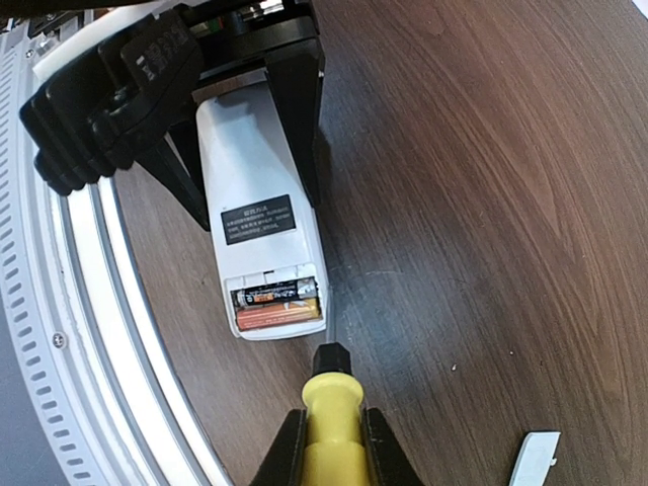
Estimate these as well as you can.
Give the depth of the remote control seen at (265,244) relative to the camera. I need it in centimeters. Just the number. 16.3
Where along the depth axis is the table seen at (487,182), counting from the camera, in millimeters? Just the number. 212
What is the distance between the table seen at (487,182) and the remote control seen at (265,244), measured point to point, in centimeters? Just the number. 15.1
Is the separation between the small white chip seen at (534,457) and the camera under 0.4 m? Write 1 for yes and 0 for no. 1
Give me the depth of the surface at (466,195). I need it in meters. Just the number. 0.209
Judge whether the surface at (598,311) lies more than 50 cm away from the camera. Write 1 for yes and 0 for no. 0
